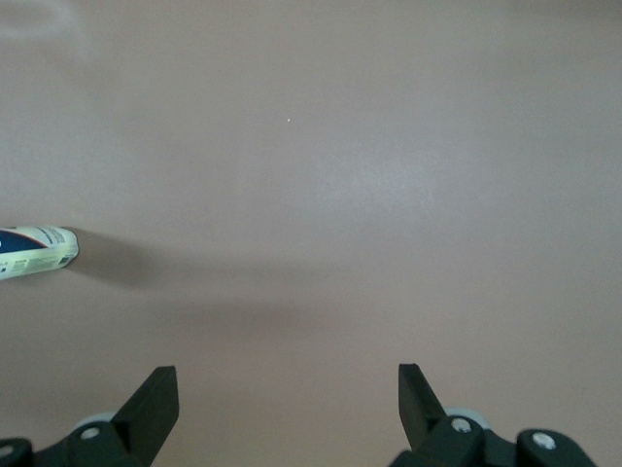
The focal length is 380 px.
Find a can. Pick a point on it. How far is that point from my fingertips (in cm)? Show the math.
Where the fingertips would meet: pixel (288, 372), depth ≈ 16.4 cm
Can: pixel (42, 248), depth ≈ 55.5 cm
Forward = object depth - fingertip depth = 55.5 - 16.4 = 39.1 cm
Right of the fingertips ≈ -39.3 cm
Down from the fingertips ≈ -4.0 cm
Distance = √(forward² + right² + down²) = √(39.1² + (-39.3)² + (-4.0)²) = 55.6 cm
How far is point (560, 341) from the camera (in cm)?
64.0
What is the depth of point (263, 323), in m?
0.651
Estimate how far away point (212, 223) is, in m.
0.644
